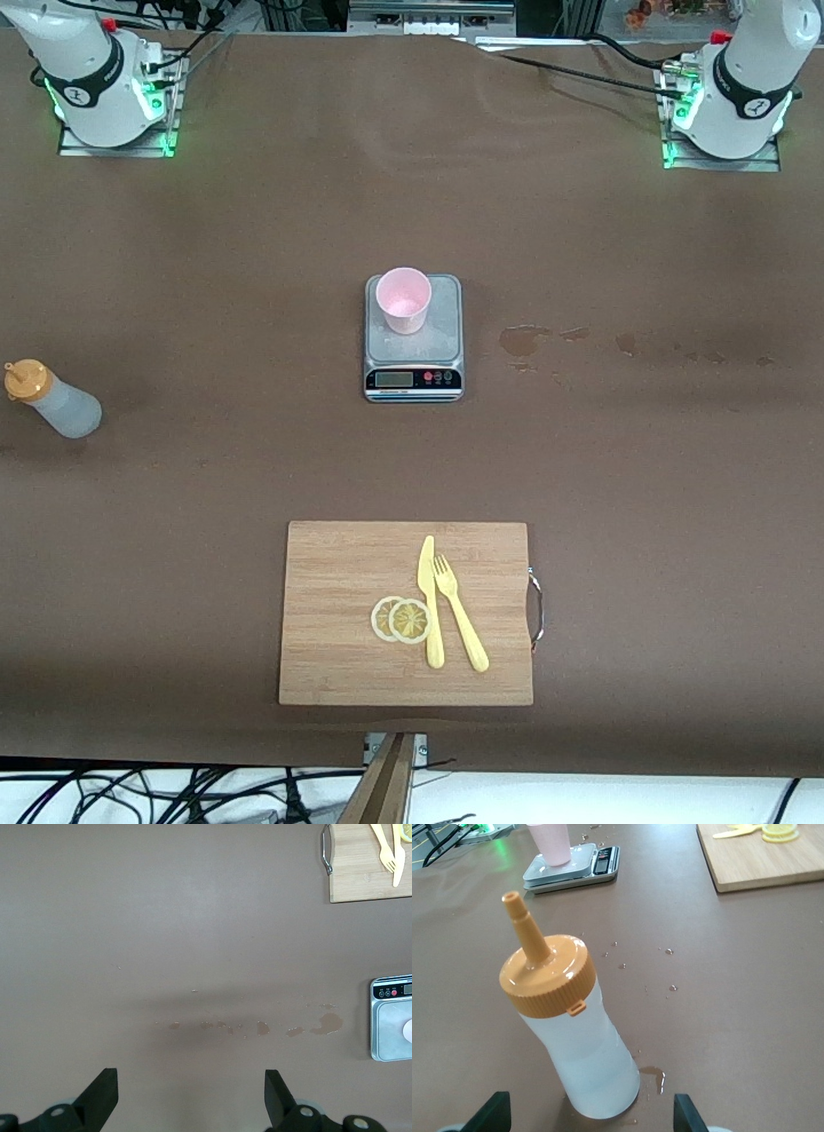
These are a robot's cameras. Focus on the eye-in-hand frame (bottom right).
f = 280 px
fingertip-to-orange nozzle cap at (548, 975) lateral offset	23 mm to the left
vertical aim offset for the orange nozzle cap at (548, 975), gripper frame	73 mm up
